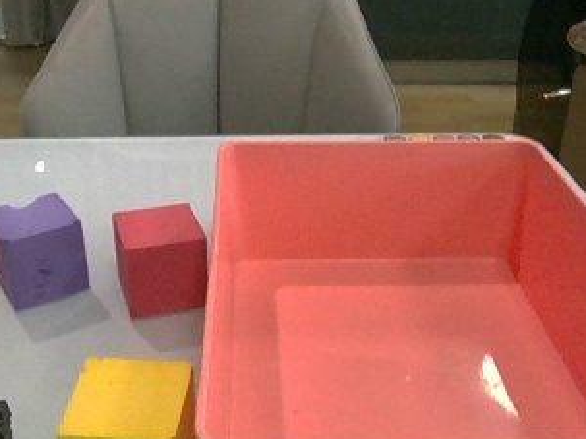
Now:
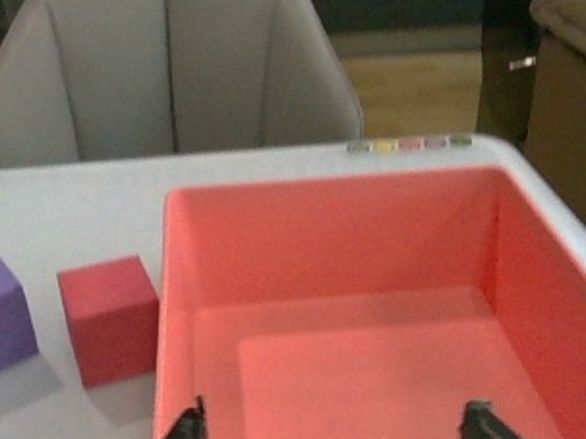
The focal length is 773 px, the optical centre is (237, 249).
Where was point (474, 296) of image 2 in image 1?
[500, 266]
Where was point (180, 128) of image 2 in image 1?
[225, 117]
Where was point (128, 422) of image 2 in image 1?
[172, 349]
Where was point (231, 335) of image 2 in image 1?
[269, 284]
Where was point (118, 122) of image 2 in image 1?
[167, 108]
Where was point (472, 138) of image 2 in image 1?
[505, 136]
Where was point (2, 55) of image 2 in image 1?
[63, 36]
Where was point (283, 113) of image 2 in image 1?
[324, 107]
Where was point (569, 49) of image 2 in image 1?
out of view
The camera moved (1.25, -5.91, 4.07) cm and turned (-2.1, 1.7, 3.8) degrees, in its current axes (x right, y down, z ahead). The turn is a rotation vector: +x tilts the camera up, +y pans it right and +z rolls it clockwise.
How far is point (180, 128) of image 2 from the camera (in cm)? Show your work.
In image 1: (225, 117)
Lens distortion: small
Corrected for the turn = (225, 117) rotated by (2.1, -1.7, -3.8) degrees = (192, 89)
Disparity in y = 89 − 128 = -39 px
Pixels from centre = 89 − 249 = -160 px
Depth = (focal length × move down − pixels from centre × move ahead) / disparity = (773 × (-5.91) − (-160) × 4.07) / (-39) = (-4568.43 − (-651.2)) / (-39) = -3917.23 / (-39) = 100.4 cm
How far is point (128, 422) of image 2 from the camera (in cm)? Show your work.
In image 1: (172, 349)
Lens distortion: small
Corrected for the turn = (172, 349) rotated by (2.1, -1.7, -3.8) degrees = (155, 325)
Disparity in y = 325 − 422 = -97 px
Pixels from centre = 325 − 249 = 76 px
Depth = (focal length × move down − pixels from centre × move ahead) / disparity = (773 × (-5.91) − 76 × 4.07) / (-97) = (-4568.43 − 309.32) / (-97) = -4877.75 / (-97) = 50.3 cm
